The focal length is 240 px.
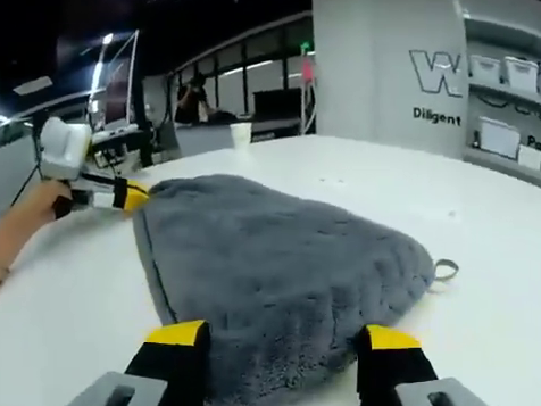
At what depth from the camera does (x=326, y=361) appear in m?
0.093

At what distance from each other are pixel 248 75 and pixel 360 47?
220.6cm

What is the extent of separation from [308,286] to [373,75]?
2.588 m

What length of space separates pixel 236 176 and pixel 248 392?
31.9cm

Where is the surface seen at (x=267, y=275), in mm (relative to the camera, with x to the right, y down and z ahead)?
(-2, 44, 142)

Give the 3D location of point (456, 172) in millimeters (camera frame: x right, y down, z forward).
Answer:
(497, -90, 505)

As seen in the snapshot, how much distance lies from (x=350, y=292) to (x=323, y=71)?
2759 millimetres

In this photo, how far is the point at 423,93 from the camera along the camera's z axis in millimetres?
1866

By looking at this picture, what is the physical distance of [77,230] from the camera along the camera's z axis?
0.287 meters

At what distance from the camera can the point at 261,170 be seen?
0.518 metres

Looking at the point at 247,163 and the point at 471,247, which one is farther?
the point at 247,163

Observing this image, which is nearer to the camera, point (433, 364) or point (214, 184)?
point (433, 364)

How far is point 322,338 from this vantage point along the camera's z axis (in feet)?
0.325

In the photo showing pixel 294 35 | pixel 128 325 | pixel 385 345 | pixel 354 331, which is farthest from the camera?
pixel 294 35

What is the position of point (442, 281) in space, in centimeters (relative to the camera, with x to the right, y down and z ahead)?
(15.2, 6.7, 16.5)

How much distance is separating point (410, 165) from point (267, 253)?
545 mm

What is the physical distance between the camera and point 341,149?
0.733 meters

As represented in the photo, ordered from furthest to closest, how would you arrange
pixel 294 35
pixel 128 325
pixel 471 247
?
pixel 294 35
pixel 471 247
pixel 128 325

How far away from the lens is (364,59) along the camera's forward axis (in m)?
2.062

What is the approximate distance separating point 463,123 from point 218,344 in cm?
257.4

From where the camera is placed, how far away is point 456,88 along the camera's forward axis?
1604mm

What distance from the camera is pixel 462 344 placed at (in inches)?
4.07

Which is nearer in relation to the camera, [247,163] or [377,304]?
[377,304]
